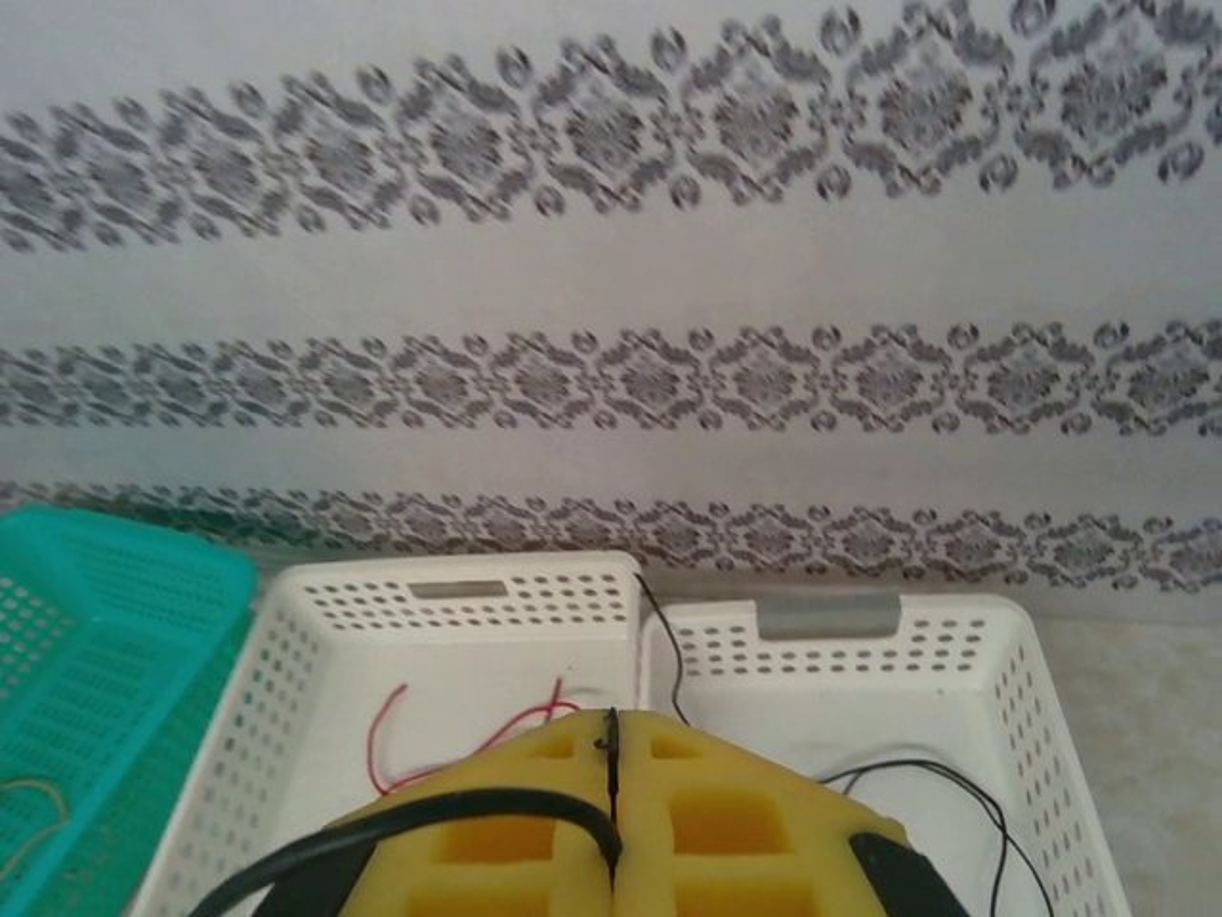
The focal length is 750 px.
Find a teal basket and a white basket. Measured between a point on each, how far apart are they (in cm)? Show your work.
Teal basket: pixel (125, 619), depth: about 60.3 cm
White basket: pixel (482, 631), depth: about 53.1 cm
Gap across the image: about 30.3 cm
Depth gap = 60.3 - 53.1 = 7.2 cm
Distance = sqrt(gap across the image^2 + depth gap^2) = sqrt(30.3^2 + 7.2^2) = 31.1 cm
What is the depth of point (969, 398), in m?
0.364
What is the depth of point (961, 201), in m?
0.293
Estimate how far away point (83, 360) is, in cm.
46.3
